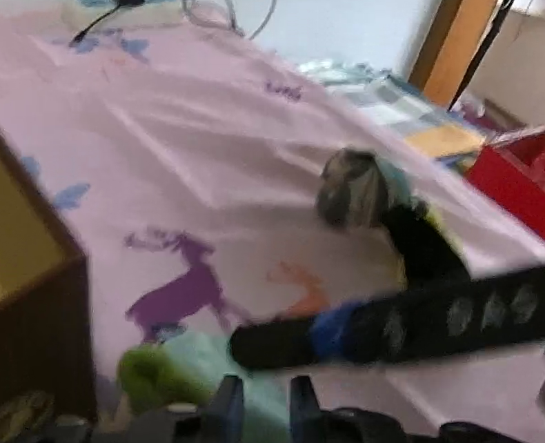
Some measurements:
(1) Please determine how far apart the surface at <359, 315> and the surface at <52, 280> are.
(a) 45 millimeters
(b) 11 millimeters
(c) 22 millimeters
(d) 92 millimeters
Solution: d
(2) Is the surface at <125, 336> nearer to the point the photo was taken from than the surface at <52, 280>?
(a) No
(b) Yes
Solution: a
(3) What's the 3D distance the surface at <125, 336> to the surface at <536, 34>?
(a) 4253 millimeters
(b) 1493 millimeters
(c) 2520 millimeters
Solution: c
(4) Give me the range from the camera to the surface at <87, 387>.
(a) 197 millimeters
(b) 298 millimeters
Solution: a
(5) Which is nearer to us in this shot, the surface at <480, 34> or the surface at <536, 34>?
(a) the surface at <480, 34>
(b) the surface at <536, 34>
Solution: a
